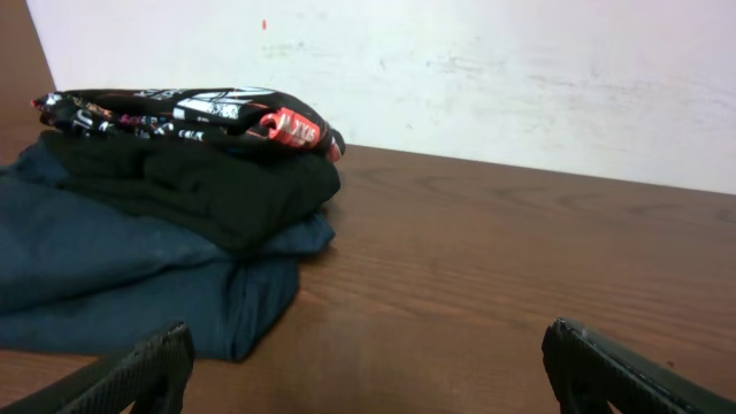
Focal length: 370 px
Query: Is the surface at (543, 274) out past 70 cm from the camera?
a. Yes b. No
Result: b
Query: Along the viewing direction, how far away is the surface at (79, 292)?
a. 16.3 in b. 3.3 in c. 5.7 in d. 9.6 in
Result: d
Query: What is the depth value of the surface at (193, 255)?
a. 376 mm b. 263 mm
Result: b
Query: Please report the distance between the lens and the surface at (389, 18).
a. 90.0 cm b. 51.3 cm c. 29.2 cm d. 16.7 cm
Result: b
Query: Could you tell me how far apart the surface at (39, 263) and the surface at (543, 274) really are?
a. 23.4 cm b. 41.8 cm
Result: b
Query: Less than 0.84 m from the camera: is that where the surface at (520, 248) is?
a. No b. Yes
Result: b
